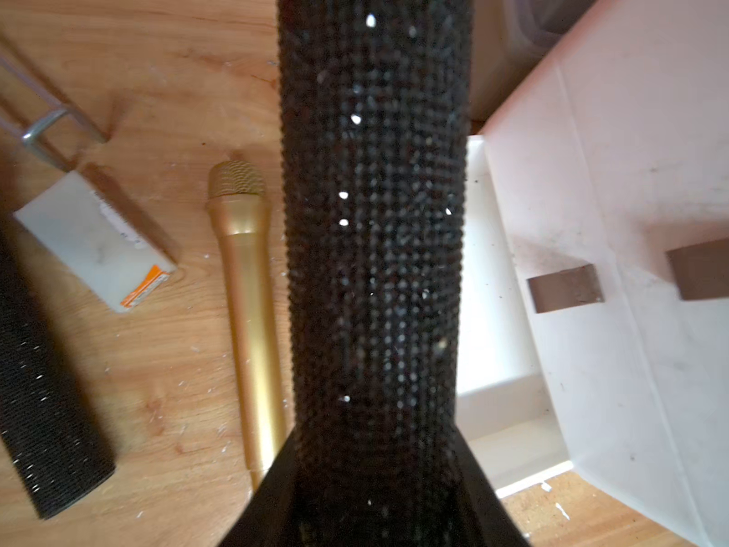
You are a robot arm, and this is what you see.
Measured from the camera, the point at (140,426) is 0.239 m away.
By my estimate, the point at (274,429) is 0.236 m from the camera.
The depth gap between the point at (635,66) and the farther point at (501,134) is 0.092 m.
